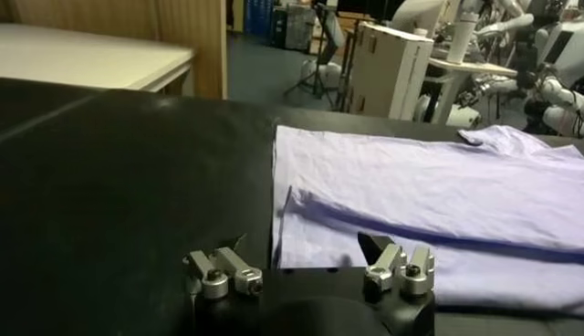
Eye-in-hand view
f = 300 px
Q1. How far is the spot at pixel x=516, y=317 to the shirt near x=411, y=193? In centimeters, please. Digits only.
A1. 16.0

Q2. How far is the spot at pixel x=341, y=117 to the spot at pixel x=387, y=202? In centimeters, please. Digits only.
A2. 25.7

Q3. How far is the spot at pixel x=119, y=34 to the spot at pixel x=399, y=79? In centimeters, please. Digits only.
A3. 117.8

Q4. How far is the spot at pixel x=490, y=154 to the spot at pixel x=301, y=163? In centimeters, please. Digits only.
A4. 31.5

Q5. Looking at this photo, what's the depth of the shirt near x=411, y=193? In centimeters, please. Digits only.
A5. 35.8

